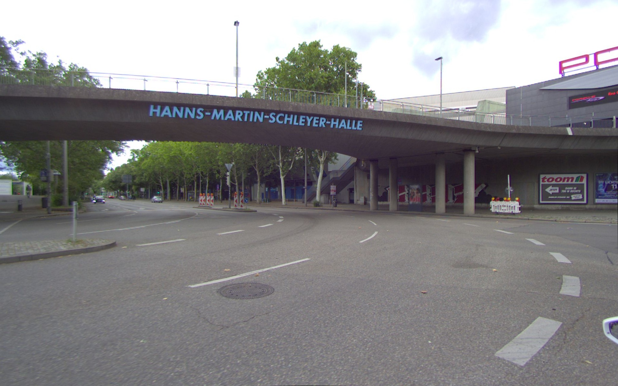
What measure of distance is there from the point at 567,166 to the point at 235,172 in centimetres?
4765

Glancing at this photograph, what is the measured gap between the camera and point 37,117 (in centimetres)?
1576

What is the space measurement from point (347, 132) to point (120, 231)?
14474mm

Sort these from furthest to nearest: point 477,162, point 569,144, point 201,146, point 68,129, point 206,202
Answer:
point 201,146 > point 206,202 > point 477,162 > point 569,144 > point 68,129

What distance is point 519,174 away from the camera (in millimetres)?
30516

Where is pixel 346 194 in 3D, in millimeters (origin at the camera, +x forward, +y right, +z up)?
(55642, 6118, 170)

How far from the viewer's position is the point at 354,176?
4753cm

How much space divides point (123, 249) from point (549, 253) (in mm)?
10587

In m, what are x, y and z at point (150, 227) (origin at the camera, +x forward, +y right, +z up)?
(12.72, -6.47, -1.24)

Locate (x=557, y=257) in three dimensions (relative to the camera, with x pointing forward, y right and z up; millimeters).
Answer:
(7563, 5877, -1425)

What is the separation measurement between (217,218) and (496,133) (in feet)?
69.9

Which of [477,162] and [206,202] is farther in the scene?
[206,202]

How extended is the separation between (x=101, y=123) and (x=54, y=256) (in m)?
13.3

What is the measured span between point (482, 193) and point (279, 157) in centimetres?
2786

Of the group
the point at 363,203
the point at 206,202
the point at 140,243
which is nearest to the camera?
the point at 140,243

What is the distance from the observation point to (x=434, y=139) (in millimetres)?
23554

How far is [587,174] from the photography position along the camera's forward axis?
94.8 feet

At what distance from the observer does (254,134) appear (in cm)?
2217

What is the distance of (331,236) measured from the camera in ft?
34.5

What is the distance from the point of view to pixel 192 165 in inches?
3111

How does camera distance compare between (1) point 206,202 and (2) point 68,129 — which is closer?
(2) point 68,129

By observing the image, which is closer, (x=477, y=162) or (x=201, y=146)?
(x=477, y=162)

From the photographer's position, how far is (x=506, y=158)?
3169cm
